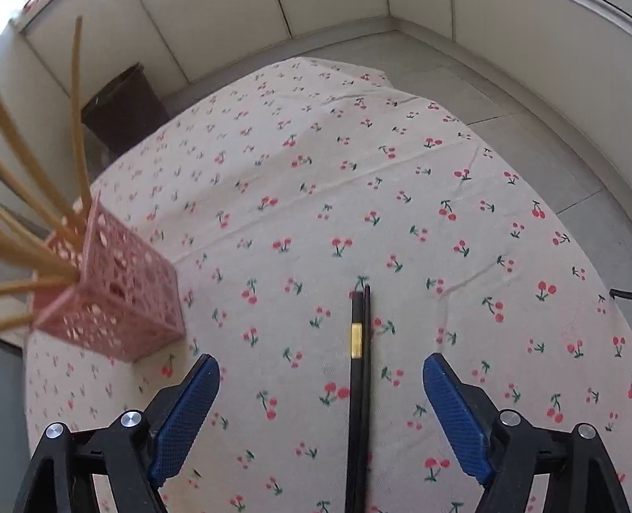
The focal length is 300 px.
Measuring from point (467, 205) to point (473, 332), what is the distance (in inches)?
3.76

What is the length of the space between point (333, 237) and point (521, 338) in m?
0.144

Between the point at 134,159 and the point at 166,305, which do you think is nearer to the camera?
the point at 166,305

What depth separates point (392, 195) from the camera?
21.7 centimetres

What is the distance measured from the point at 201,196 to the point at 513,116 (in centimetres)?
75.9

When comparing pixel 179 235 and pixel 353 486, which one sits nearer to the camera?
pixel 353 486

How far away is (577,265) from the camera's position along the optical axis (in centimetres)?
15.2

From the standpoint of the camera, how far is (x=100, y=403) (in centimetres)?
19.2

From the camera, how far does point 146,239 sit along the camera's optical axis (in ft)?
0.852

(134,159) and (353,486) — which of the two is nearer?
(353,486)

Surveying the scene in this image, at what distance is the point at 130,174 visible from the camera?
0.331m

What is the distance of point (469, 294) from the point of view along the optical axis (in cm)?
16.8

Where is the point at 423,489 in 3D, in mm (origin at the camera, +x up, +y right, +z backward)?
(-128, 59, -120)

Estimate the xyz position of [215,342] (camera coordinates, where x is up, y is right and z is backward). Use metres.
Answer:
(-0.059, -0.071, -0.196)

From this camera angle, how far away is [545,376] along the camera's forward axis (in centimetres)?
13.0

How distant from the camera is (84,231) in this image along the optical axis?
14.9 cm

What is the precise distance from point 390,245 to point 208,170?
7.62 inches

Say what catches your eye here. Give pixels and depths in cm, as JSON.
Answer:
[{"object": "pink lattice holder", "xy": [115, 294], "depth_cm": 14.5}, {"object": "cherry-print tablecloth", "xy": [421, 197], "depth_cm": 21.1}]
